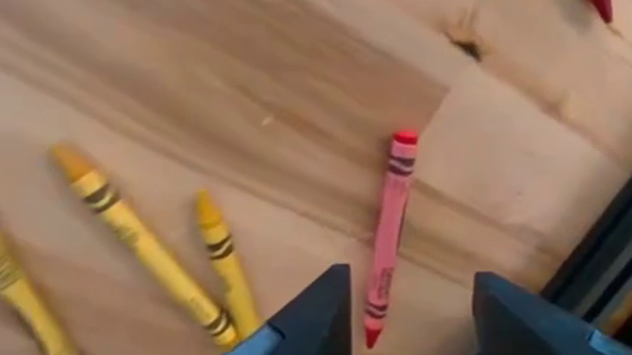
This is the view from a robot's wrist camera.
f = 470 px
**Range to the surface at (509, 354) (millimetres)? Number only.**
79

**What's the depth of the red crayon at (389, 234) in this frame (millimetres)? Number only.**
171

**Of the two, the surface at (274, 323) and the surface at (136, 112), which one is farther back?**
surface at (136, 112)

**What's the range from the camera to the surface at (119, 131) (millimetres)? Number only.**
156

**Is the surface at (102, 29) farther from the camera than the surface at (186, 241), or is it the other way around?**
surface at (186, 241)

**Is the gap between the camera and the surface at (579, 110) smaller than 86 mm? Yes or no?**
no

